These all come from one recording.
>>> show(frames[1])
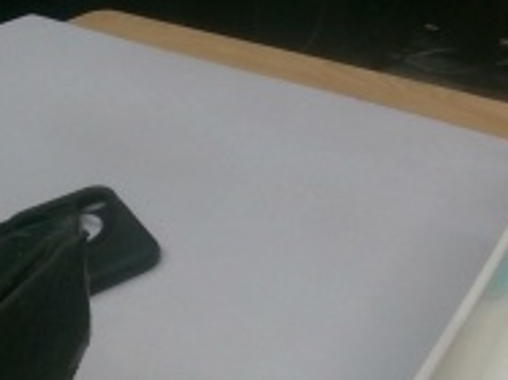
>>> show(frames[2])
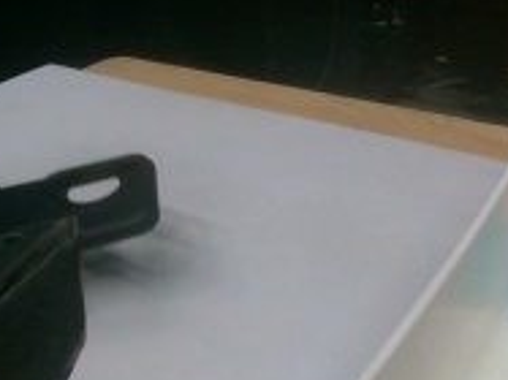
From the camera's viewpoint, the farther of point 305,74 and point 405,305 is point 305,74.
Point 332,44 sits 1552 mm from the camera.
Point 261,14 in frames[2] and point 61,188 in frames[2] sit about 1319 mm from each other.
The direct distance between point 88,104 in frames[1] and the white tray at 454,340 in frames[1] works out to 385 mm.
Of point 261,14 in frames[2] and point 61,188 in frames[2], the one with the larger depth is point 261,14 in frames[2].
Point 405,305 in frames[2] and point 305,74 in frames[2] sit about 1381 mm from each other.
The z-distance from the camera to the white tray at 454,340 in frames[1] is 146 mm.
